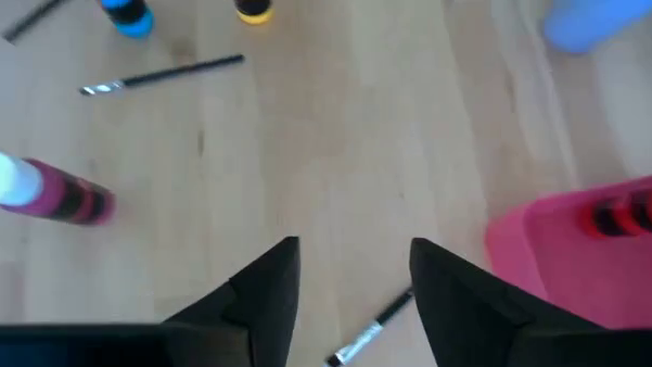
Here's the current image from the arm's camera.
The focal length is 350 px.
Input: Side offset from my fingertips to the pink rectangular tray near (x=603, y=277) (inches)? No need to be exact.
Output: 9 to the right
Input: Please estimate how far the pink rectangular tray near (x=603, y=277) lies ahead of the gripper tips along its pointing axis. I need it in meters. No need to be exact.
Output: 0.16
